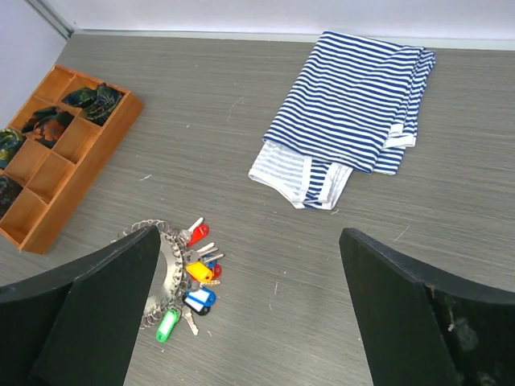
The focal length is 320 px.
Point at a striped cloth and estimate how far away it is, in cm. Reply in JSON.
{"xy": [346, 118], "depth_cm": 48.9}
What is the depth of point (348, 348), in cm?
39.0
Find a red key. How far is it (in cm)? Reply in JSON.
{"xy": [201, 231], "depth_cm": 50.4}
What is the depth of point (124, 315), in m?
0.111
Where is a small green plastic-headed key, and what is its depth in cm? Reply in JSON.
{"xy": [170, 319], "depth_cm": 46.2}
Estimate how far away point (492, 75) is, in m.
0.460
